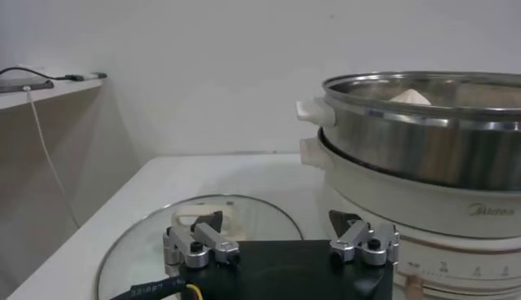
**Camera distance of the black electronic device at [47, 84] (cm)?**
49.5

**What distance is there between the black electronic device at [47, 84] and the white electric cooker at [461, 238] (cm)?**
67.8

